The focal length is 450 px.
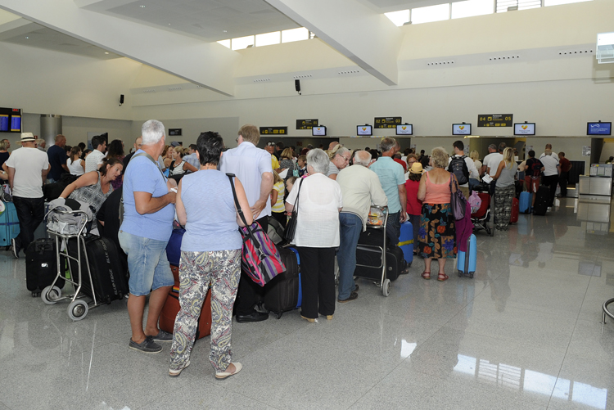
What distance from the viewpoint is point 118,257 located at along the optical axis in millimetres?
4211

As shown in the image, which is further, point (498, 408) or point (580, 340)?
point (580, 340)

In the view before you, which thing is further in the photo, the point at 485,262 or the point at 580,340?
the point at 485,262

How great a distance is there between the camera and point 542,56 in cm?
1305

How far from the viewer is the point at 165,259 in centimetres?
346

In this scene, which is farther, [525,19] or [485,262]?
[525,19]

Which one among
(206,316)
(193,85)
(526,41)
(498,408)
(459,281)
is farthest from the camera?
(193,85)

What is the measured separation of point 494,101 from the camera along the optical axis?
14.0 meters

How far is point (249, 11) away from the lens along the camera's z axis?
12.4 meters

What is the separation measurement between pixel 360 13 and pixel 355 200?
8768mm

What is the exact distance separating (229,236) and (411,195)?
4311mm

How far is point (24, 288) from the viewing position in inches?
195

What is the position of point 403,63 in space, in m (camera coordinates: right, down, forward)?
(3.21, -4.73, 14.95)

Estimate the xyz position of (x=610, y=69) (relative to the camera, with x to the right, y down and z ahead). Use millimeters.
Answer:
(8401, -3764, 12398)

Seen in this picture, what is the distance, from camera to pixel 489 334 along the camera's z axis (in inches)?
152

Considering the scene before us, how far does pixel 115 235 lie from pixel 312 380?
240 cm

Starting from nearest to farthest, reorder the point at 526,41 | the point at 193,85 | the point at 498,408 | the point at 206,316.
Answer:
1. the point at 498,408
2. the point at 206,316
3. the point at 526,41
4. the point at 193,85

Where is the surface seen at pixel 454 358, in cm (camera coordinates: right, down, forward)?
(112, 116, 339)

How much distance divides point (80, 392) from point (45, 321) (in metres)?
1.52

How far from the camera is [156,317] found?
3535 mm

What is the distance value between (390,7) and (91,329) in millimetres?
11376

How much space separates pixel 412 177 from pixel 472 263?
1581 mm

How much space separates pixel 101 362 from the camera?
3.23m
